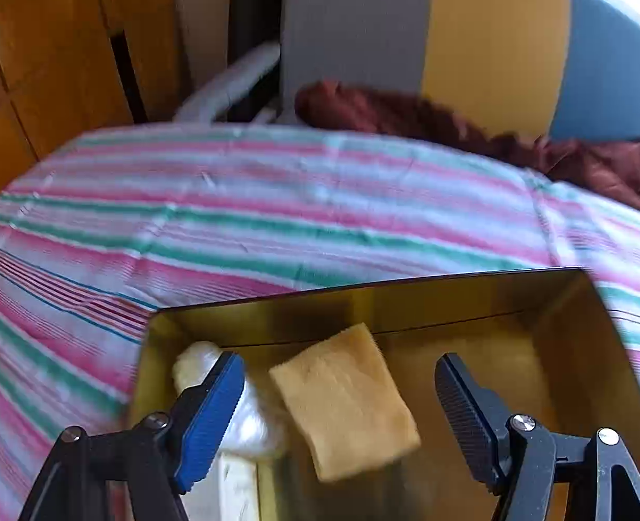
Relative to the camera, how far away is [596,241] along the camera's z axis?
0.775 feet

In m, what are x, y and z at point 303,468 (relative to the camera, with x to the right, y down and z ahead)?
(-0.010, 0.112, 0.147)

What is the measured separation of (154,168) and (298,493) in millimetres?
359

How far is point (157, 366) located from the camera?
6.02 inches

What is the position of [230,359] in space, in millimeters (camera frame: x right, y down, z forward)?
(-32, 34, 106)

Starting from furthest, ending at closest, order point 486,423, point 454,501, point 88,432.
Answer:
1. point 88,432
2. point 454,501
3. point 486,423

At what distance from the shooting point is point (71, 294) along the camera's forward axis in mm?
231

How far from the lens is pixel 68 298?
8.99 inches

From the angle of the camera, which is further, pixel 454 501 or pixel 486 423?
pixel 454 501

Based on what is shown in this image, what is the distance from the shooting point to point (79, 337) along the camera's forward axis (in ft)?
0.667

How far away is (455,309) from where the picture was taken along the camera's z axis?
18.3 centimetres

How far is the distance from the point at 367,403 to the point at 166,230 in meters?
0.226

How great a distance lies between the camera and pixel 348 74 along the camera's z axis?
72.4cm

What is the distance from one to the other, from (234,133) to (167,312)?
0.926 ft

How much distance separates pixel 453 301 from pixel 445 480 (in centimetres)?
10.5

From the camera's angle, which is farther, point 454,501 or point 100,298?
point 100,298

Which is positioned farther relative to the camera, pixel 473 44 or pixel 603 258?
pixel 473 44

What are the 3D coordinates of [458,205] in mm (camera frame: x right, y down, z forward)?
(125, -51, 269)

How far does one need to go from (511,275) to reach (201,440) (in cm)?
17.1

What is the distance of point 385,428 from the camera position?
0.453 feet

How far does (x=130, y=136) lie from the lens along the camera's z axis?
0.407m

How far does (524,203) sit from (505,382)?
0.628ft

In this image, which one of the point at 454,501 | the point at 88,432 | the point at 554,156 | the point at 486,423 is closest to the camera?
the point at 486,423
